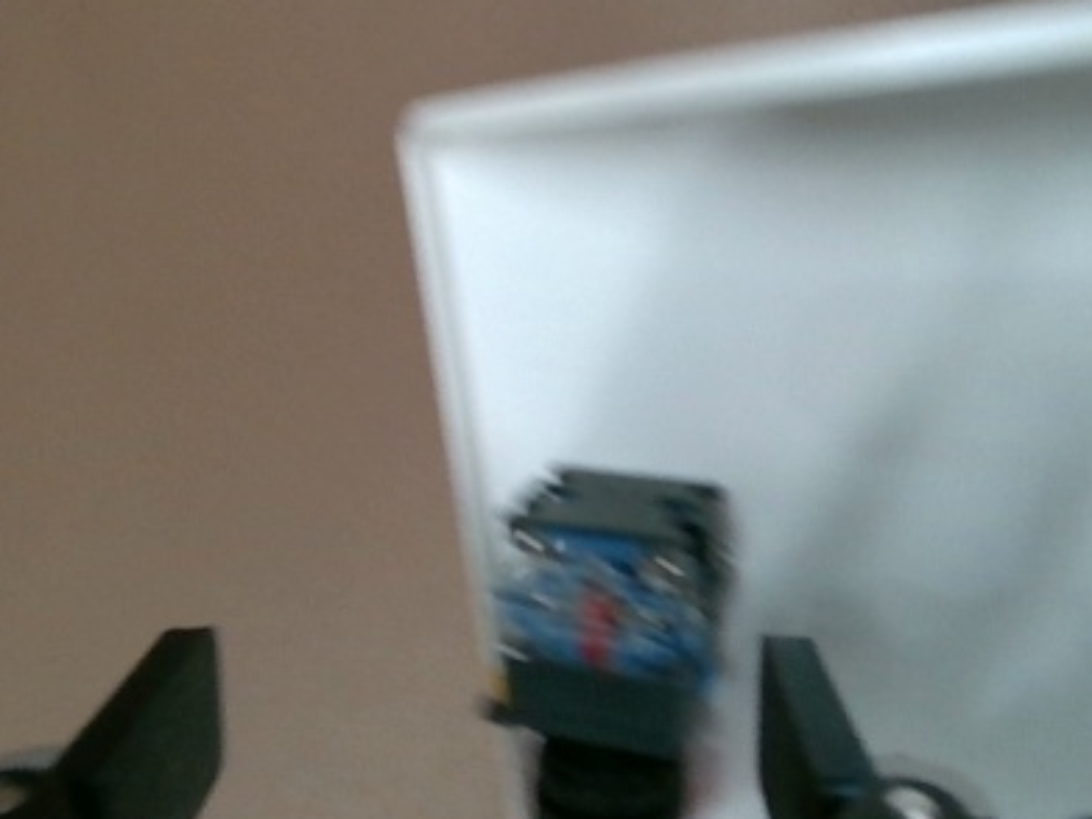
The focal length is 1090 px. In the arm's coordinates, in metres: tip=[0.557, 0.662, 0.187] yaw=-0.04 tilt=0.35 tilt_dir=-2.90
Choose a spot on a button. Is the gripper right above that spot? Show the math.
Button: pixel (613, 633)
Where the gripper would land: (548, 605)
Error right in the picture ~ 0.011 m
Error up in the picture ~ -0.004 m
Picture right, in the arm's axes = (cos(yaw), sin(yaw)) = (cos(-0.04), sin(-0.04)) = (0.999, -0.040)
Picture up, in the arm's axes = (-sin(yaw), cos(yaw)) = (0.040, 0.999)
Move = error right * picture right + error up * picture up = 0.011 * (0.999, -0.040) + (-0.004) * (0.040, 0.999) = (0.011, -0.004) m
New position = tip + move = (0.557, 0.662) + (0.011, -0.004) = (0.568, 0.658) m
Length of the move = sqrt(0.011**2 + (-0.004)**2) = 0.012 m
Lined up (within 0.02 m)? 0.012 < 0.02, so yes
